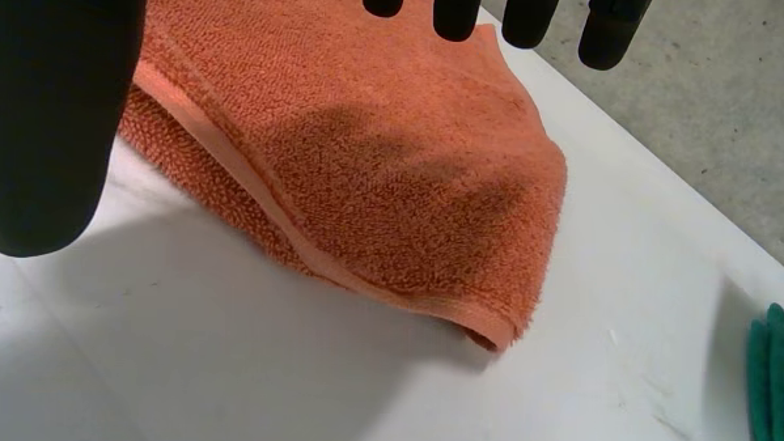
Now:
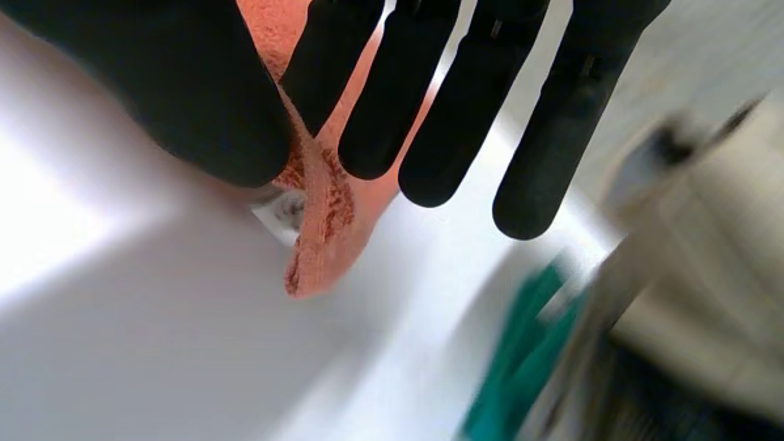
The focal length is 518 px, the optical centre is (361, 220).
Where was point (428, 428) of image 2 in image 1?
out of view
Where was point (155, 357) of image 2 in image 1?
[434, 433]
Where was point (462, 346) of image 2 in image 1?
[717, 412]
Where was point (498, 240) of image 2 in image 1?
[703, 283]
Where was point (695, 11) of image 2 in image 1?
out of view
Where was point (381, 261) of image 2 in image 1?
[608, 311]
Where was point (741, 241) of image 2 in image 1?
out of view
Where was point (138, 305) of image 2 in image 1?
[407, 370]
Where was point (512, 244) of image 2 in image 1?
[719, 287]
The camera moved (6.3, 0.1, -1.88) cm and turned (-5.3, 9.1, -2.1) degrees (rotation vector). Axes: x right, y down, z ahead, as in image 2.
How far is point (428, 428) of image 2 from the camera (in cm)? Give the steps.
Match in image 1: out of view, so can't triangulate
Depth ~ 22.6 cm
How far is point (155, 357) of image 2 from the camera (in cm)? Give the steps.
Match in image 1: (434, 433)
Lens distortion: small
Corrected for the turn = (434, 433) rotated by (5.3, -9.1, 2.1) degrees = (344, 378)
Disparity in x = 344 - 155 = 189 px
Pixels from centre = 344 - 361 = -17 px
Depth = (focal length * move right - pixels from centre * move ahead) / disparity = (518 * 6.3 - (-17) * (-1.88)) / 189 = (3263.4 - 31.96) / 189 = 3231.44 / 189 = 17.1 cm
